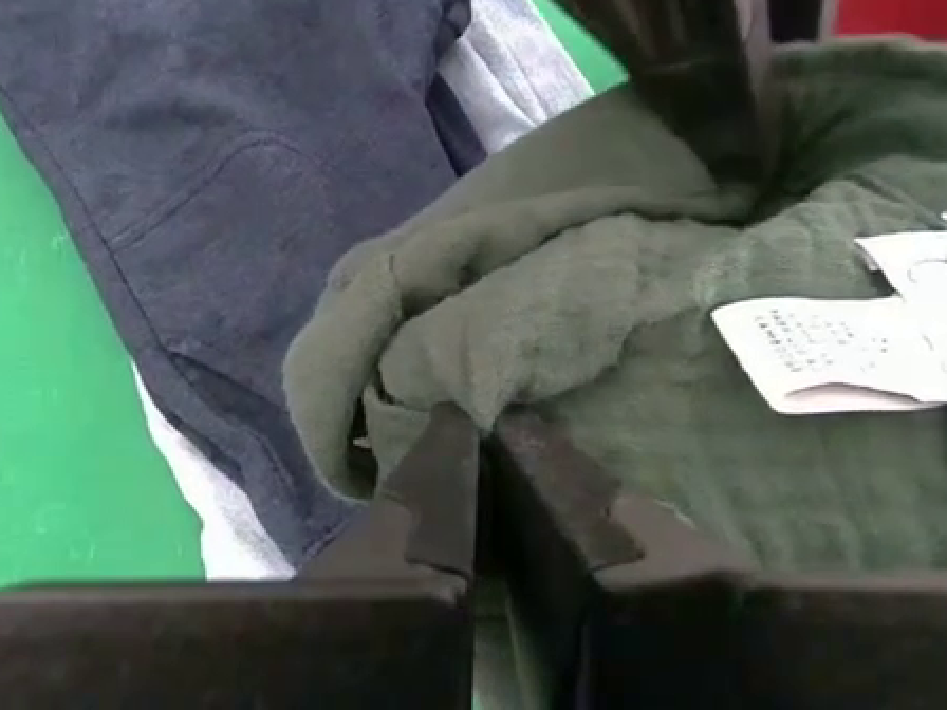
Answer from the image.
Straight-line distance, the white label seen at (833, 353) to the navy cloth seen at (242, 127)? roughly 23.5 centimetres
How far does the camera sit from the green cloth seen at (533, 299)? roughly 11.1 centimetres
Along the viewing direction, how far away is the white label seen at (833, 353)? roughly 10.8 centimetres
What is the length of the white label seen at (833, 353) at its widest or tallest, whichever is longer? roughly 3.3 centimetres
